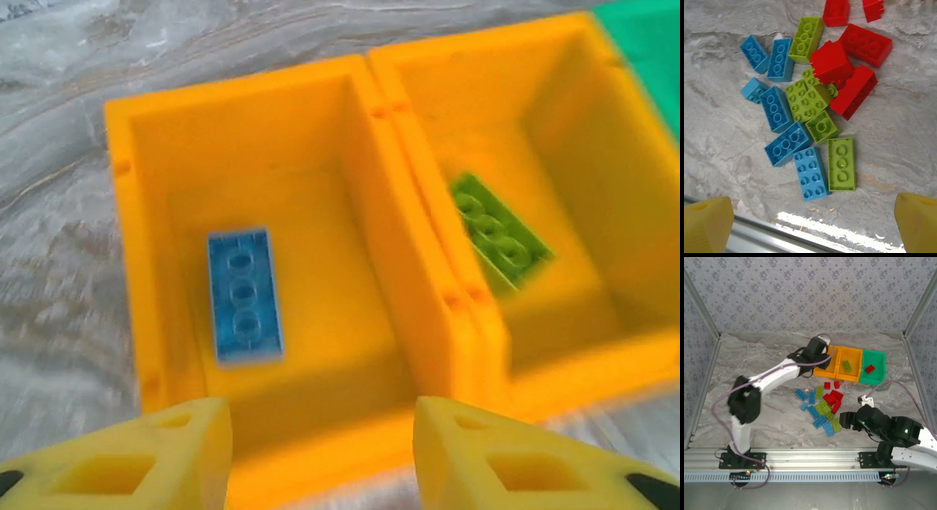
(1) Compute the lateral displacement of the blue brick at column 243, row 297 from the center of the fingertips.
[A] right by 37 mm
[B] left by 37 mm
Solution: B
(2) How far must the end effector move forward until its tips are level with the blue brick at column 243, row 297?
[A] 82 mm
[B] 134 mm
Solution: B
